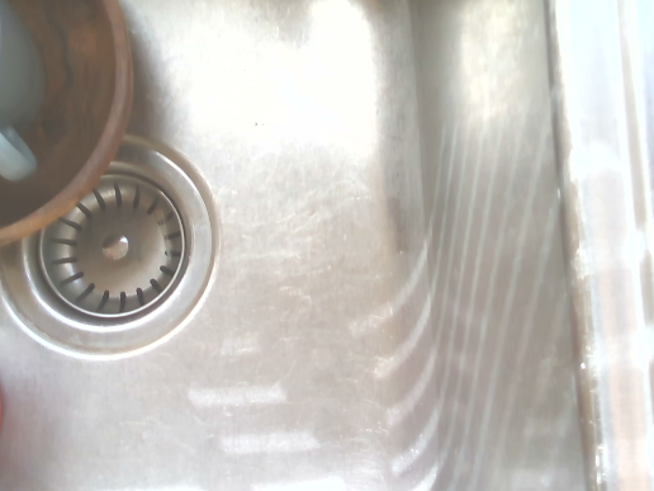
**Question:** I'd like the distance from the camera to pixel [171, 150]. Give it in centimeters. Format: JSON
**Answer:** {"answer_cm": 30.9}

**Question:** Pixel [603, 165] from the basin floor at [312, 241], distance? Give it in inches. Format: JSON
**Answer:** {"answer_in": 5.2}

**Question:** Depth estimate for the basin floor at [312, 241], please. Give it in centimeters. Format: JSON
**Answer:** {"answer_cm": 31.0}

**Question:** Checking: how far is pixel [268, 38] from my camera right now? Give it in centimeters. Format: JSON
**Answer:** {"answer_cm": 31.2}

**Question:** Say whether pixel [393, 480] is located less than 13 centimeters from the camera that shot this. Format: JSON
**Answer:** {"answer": false}

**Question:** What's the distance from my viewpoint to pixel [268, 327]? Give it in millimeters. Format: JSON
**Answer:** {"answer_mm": 308}

